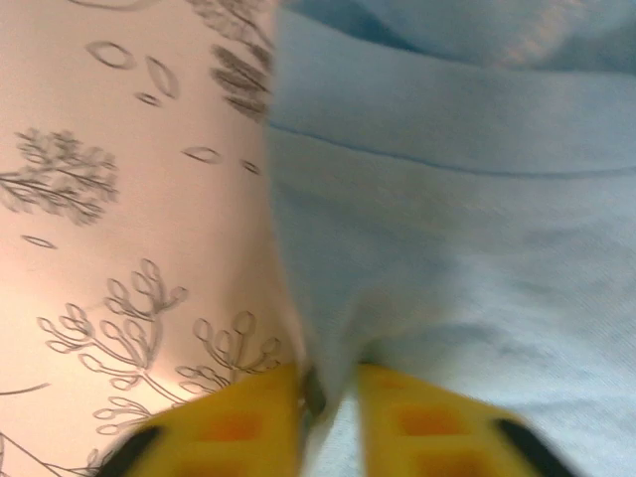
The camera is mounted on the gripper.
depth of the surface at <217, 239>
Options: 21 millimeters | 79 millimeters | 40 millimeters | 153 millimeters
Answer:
79 millimeters
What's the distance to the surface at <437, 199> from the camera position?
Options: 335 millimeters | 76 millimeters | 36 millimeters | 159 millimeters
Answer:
76 millimeters
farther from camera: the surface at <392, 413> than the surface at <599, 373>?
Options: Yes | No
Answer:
No
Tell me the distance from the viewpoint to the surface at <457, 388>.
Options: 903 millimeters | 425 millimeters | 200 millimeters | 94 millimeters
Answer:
94 millimeters
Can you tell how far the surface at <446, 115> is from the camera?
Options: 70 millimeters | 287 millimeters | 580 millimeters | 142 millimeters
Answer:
70 millimeters
